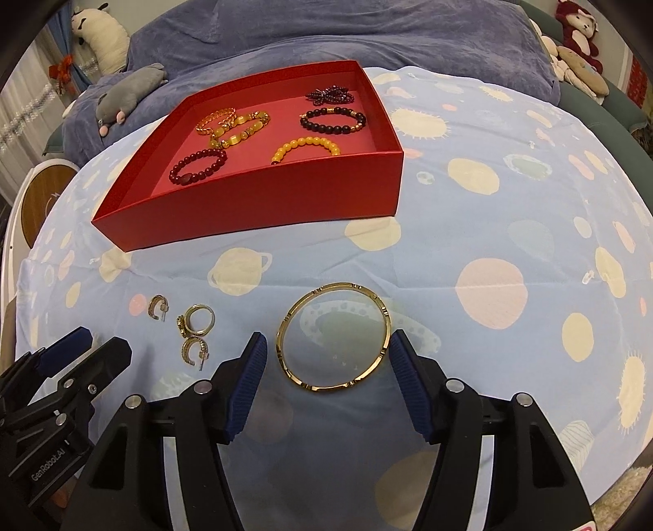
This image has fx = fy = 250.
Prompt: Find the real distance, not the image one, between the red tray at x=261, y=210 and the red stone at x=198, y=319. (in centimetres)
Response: 7.8

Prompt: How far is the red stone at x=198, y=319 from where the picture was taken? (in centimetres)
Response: 14.1

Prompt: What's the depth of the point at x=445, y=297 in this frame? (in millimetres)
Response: 128

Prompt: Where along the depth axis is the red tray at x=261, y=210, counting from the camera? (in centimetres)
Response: 15.0

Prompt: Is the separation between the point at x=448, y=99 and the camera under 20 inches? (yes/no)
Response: Yes.

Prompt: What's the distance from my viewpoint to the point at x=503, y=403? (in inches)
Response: 2.6

